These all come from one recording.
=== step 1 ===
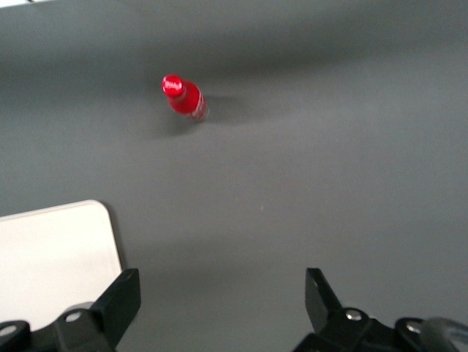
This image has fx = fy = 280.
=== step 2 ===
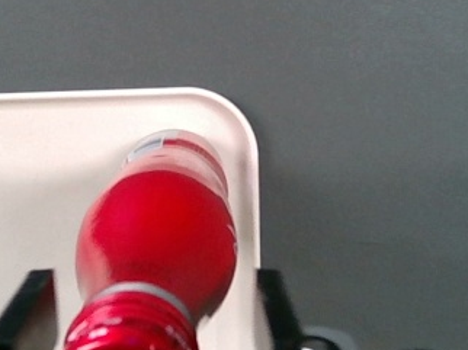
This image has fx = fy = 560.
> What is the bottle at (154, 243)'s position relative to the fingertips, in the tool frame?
About 0.002 m to the right, 0.014 m up and 0.003 m forward.
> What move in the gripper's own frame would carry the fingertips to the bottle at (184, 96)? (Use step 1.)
Travel 0.065 m to the left, 0.132 m up and 0.254 m forward.
